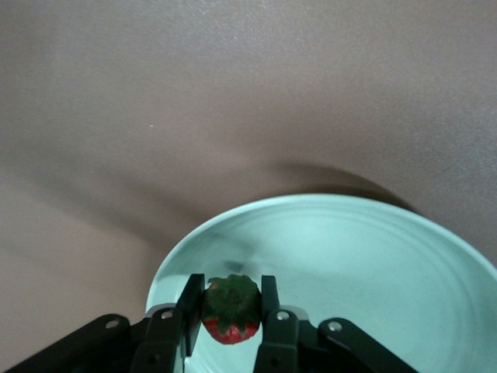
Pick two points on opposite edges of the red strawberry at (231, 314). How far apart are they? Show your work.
True size ≈ 3.0 cm
Edge pixels: (231, 275), (231, 343)
Apparent size = 343 - 275 = 68 px
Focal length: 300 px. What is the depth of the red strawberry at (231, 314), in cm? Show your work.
Distance from the camera = focal length · true size / apparent size = 300 · 3.0 / 68 = 13.2 cm
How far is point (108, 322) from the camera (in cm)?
10.8
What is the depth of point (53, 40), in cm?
15.5
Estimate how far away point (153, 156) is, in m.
0.168
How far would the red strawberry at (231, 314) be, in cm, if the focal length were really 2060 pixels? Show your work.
Distance from the camera = focal length · true size / apparent size = 2060 · 3.0 / 68 = 90.9 cm
